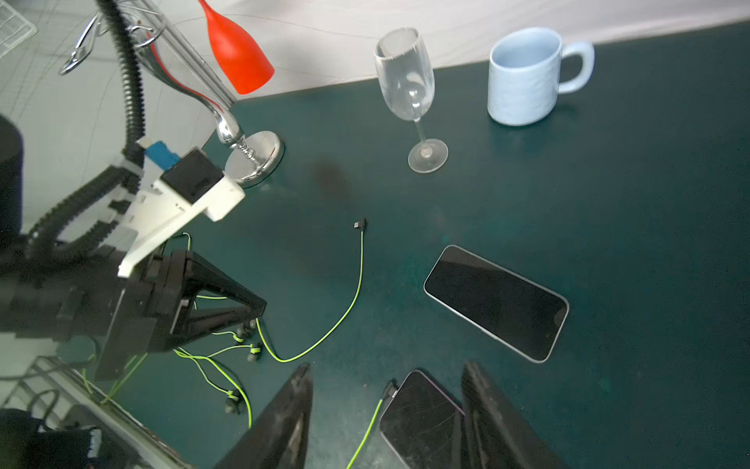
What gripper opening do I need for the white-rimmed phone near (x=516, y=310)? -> 7.2 cm
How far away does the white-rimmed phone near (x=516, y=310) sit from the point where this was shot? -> 29.0 cm
